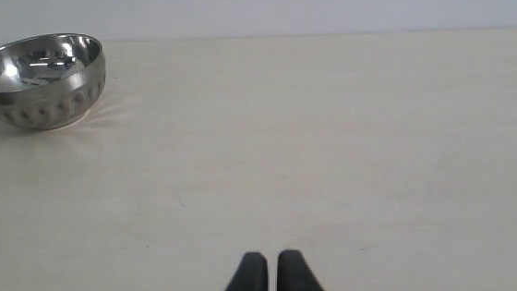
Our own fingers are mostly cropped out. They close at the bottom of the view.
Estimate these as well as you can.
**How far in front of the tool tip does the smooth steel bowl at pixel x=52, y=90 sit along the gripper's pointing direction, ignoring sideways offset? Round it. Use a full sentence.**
In the gripper's forward direction, the gap from the tips to the smooth steel bowl at pixel x=52, y=90 measures 33 cm.

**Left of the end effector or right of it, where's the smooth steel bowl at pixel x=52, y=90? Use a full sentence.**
Aligning the TCP with the smooth steel bowl at pixel x=52, y=90 requires a shift to the left.

